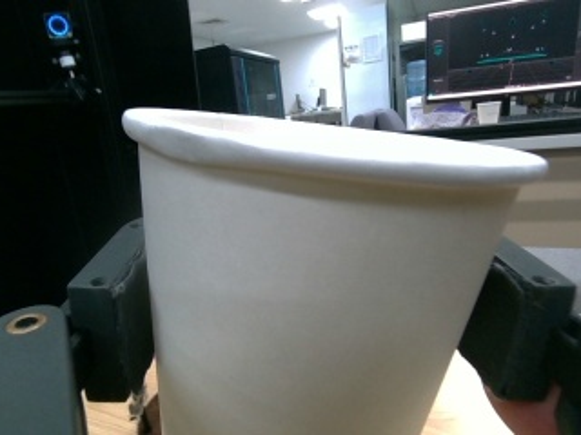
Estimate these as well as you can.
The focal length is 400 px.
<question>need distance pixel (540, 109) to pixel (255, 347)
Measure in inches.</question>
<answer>73.9 inches or so.</answer>
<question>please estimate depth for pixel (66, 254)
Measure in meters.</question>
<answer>Somewhere near 1.280 meters.</answer>
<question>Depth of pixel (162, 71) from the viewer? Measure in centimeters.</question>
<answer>It's 132.5 centimeters away.</answer>
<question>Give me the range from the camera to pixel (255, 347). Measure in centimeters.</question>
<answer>The depth is 6.2 centimeters.</answer>
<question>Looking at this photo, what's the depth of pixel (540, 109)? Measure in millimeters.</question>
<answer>Close to 1597 millimeters.</answer>
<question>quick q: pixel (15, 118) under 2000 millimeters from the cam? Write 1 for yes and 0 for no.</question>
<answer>1</answer>
